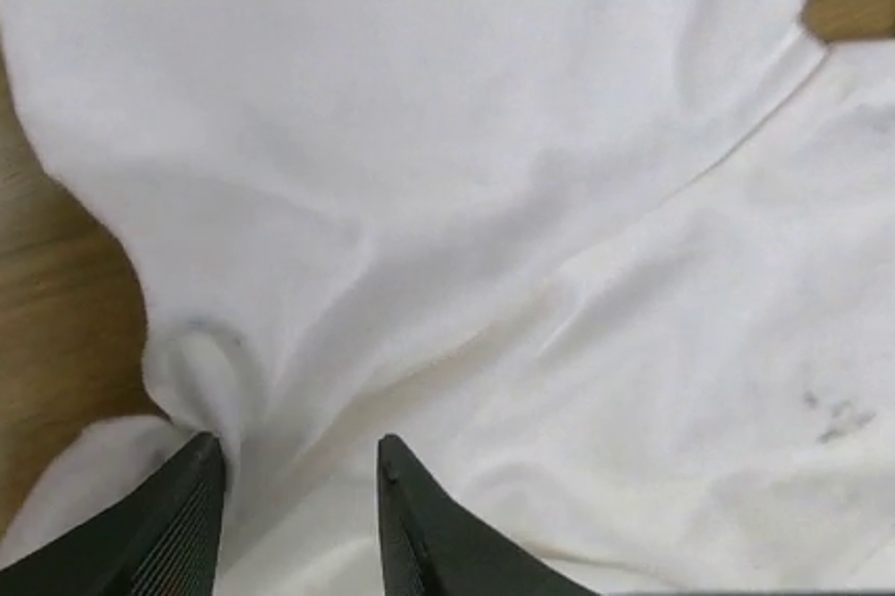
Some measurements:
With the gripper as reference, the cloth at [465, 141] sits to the right.
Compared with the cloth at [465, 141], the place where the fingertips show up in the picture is lower.
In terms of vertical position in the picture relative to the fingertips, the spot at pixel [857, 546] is further down.
